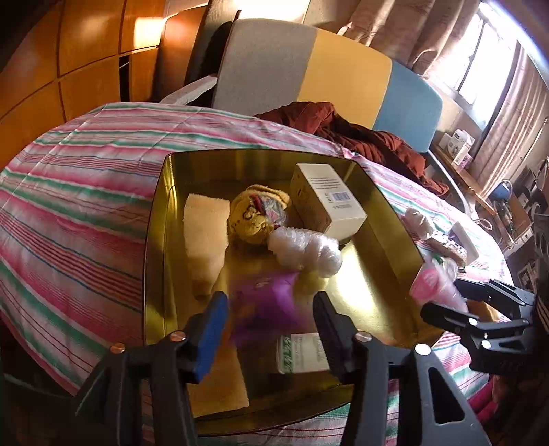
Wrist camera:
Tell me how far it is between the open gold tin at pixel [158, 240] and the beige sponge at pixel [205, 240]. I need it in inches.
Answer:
Just about 2.5 inches.
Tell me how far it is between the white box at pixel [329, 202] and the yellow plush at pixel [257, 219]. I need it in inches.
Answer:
Just about 3.2 inches.
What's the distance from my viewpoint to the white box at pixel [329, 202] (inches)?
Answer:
Around 8.5 inches.
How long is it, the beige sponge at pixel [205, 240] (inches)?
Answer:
Around 3.4 inches long.
